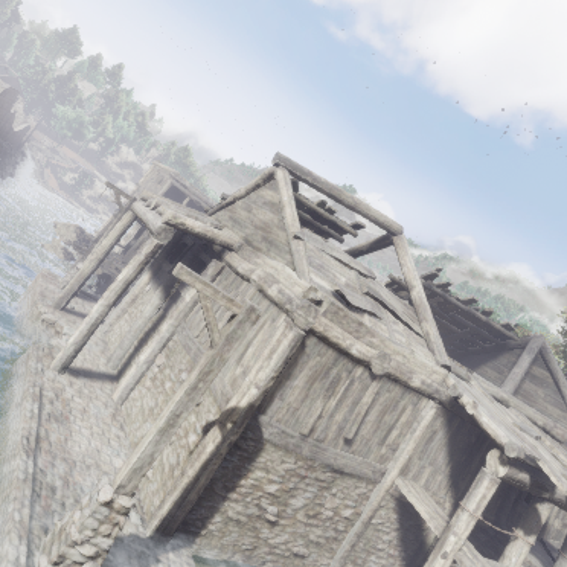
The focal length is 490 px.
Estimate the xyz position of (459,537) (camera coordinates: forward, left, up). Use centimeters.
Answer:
(1124, -375, -537)

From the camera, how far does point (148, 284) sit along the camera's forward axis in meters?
18.3

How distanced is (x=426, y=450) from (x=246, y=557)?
5233 millimetres

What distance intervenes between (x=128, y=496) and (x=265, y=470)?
159 inches

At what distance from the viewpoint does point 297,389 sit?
36.5 feet

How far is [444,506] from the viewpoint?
1426 centimetres

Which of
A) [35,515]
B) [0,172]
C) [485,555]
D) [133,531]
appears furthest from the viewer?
[0,172]

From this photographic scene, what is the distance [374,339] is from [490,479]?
3.81 metres

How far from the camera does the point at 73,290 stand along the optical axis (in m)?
17.4

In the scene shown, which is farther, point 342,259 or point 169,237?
point 169,237

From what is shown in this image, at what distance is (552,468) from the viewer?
1126 centimetres

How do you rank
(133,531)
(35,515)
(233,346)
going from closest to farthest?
(233,346)
(35,515)
(133,531)

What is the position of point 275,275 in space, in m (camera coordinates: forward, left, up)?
(11.96, 0.23, 0.26)

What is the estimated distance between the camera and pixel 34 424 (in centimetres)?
1052

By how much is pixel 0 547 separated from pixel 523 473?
10416 mm

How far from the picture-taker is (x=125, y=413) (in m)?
13.9

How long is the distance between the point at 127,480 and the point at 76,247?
21847 mm

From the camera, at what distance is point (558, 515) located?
1718 centimetres

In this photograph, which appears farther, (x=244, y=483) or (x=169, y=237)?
(x=169, y=237)

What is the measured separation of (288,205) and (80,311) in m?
10.5

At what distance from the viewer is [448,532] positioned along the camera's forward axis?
11358 millimetres

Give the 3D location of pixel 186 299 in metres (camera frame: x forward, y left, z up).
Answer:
(14.32, 2.87, -0.41)

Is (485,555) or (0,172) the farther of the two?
(0,172)
